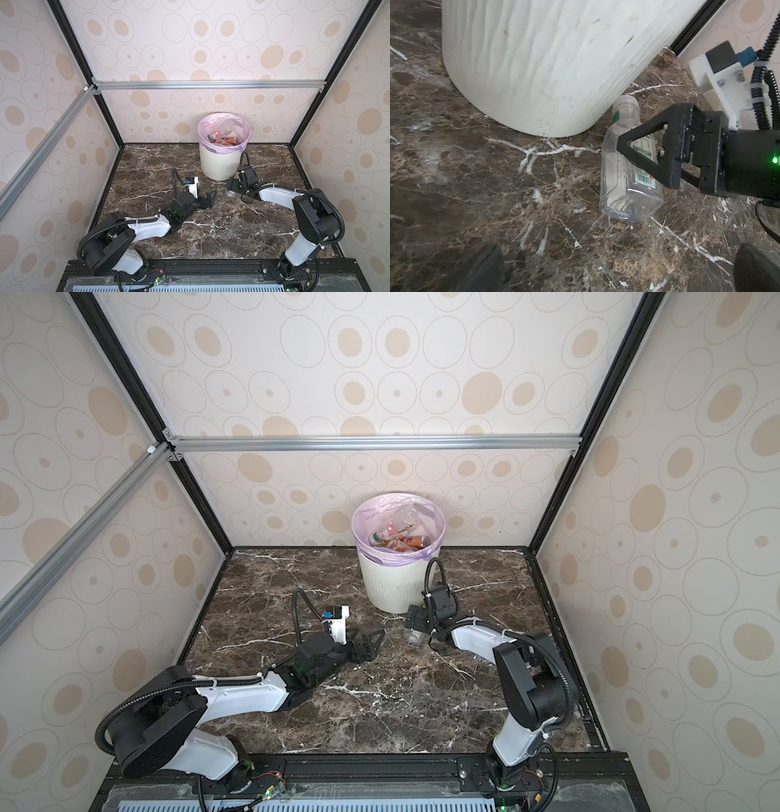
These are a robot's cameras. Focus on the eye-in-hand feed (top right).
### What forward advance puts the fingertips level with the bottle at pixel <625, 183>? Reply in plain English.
The approach-axis offset between the TCP and the bottle at pixel <625, 183> is 126 millimeters.

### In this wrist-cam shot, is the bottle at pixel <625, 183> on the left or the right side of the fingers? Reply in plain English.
The bottle at pixel <625, 183> lies to the gripper's right.

